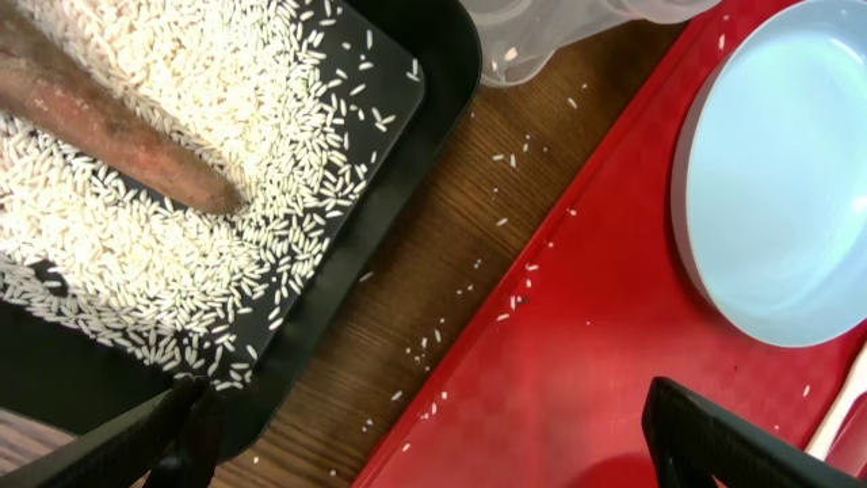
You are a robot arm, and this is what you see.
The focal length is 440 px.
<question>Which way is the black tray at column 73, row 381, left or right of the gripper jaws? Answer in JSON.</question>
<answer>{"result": "left"}</answer>
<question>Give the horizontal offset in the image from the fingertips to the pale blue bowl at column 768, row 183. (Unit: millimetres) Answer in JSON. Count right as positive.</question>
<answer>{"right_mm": 192}</answer>
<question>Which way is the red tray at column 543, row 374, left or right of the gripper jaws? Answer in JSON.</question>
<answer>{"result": "right"}</answer>
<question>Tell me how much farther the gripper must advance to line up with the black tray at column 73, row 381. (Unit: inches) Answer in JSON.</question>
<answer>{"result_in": 1.8}</answer>
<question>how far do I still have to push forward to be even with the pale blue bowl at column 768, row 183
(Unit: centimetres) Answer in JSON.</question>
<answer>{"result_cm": 16.9}</answer>
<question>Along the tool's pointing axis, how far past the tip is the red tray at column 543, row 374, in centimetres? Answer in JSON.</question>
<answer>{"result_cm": 10.4}</answer>
